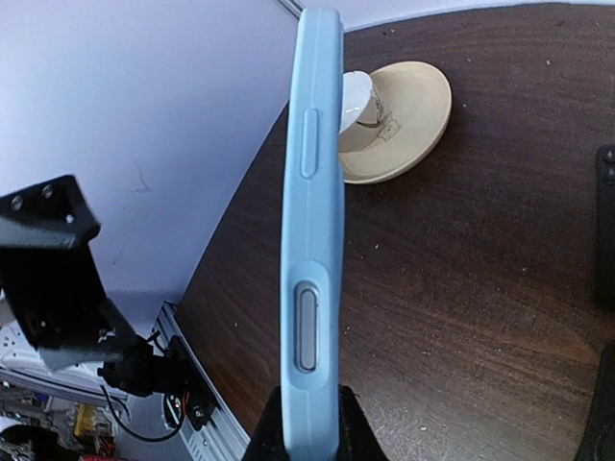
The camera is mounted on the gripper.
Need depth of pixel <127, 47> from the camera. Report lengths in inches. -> 18.5 inches.
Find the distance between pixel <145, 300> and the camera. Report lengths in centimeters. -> 61.1 centimeters.
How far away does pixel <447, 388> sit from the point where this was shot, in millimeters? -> 237 millimeters.
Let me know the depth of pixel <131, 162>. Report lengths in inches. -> 21.0 inches.
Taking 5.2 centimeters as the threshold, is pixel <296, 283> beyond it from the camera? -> Yes.
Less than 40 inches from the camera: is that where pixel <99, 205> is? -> Yes.
